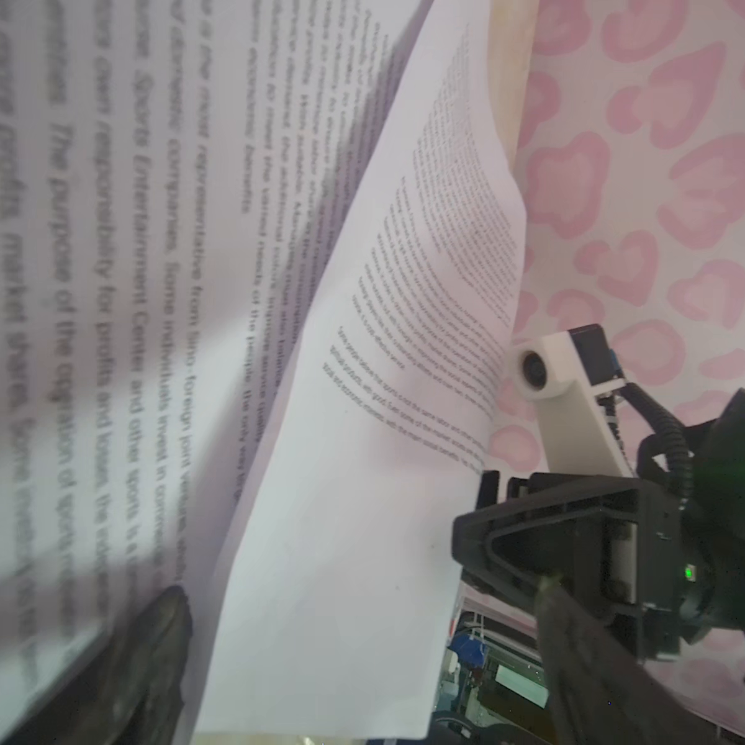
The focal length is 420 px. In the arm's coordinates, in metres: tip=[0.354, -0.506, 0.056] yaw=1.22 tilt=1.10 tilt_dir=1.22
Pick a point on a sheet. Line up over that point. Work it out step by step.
Sheet: at (335, 578)
Going straight down, the gripper lands at: (217, 545)
Error right in the image: about 0.033 m
Error up in the image: about -0.040 m
Image right, in the arm's axes = (cos(yaw), sin(yaw)) = (cos(1.22), sin(1.22)) = (0.344, 0.939)
Image up, in the arm's axes = (-sin(yaw), cos(yaw)) = (-0.939, 0.344)
Move = error right * image right + error up * image up = 0.033 * (0.344, 0.939) + (-0.040) * (-0.939, 0.344) = (0.049, 0.017) m
Target = tip + move = (0.354, -0.506) + (0.049, 0.017) = (0.403, -0.489) m
Distance to move = sqrt(0.049^2 + 0.017^2) = 0.052 m
Lined up before moving (within 0.02 m)? 0.052 >= 0.02, so no
